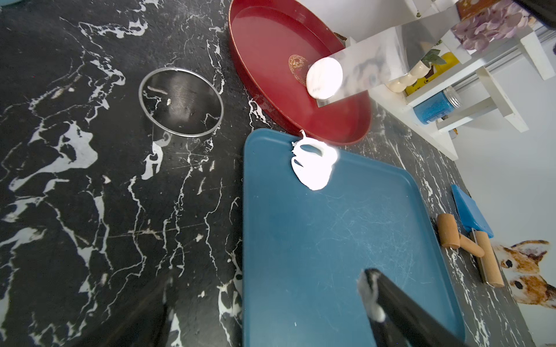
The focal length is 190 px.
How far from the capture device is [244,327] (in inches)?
6.29

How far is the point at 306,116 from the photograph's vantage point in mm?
313

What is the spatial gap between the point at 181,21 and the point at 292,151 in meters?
0.217

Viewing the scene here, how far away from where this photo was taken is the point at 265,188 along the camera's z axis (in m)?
0.225

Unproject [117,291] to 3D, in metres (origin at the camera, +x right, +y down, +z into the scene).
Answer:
(-0.109, 0.081, 0.137)

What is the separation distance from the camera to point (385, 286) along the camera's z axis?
0.086m

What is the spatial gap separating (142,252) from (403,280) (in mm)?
337

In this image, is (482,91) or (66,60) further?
(482,91)

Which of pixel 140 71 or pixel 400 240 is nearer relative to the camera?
pixel 140 71

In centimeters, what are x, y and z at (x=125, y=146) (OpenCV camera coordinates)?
(-12.9, -1.8, 17.2)

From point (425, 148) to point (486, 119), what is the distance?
29.1cm

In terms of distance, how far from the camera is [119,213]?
0.153 m

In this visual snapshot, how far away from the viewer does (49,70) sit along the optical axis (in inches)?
6.44

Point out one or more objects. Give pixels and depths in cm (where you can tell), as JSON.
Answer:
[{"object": "small round white dumpling wrapper", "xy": [325, 78], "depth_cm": 32.6}, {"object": "metal ring cutter", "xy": [180, 101]}, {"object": "blue tray", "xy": [330, 240], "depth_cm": 24.4}]

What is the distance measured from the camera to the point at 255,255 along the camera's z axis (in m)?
0.191

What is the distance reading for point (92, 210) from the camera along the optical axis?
0.146m

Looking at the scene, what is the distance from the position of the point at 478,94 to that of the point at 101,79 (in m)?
0.925

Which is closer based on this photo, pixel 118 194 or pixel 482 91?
pixel 118 194
